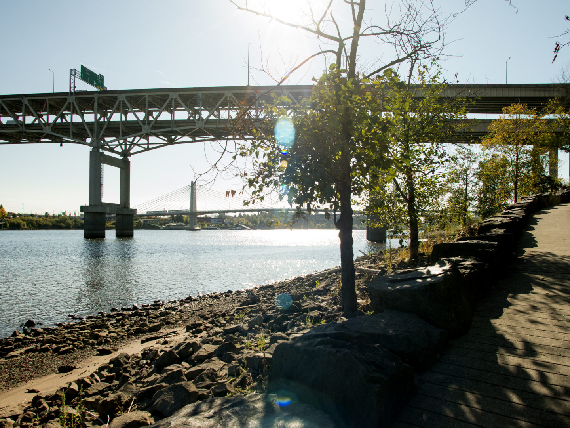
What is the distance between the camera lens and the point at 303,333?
3.79 metres

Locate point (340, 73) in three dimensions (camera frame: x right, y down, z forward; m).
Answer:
(0.80, -2.00, 4.81)

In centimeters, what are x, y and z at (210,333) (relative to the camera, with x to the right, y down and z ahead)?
(-170, 272, 771)

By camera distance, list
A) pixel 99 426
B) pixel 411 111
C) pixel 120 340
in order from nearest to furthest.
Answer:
pixel 99 426 < pixel 120 340 < pixel 411 111

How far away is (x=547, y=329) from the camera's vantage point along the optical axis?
4.23m

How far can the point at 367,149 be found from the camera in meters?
4.72

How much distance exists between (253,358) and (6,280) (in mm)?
20396

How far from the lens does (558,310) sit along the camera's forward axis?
189 inches

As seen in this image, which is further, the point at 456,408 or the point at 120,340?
the point at 120,340

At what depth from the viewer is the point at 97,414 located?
427cm

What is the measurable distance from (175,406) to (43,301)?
13.1 m

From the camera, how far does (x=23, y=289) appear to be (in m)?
16.2

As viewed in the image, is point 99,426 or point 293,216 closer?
point 99,426

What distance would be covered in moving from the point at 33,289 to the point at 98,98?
126ft

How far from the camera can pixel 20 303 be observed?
13333 mm

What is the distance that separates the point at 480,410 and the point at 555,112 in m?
34.5

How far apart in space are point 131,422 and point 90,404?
125 cm

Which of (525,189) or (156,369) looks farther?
(525,189)

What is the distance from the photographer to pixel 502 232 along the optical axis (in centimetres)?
774

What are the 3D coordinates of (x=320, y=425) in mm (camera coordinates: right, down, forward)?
(260, 1545, 2466)

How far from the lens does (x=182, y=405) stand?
385 centimetres

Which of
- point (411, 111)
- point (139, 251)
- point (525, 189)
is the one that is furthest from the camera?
point (139, 251)

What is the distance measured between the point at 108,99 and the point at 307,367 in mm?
53813
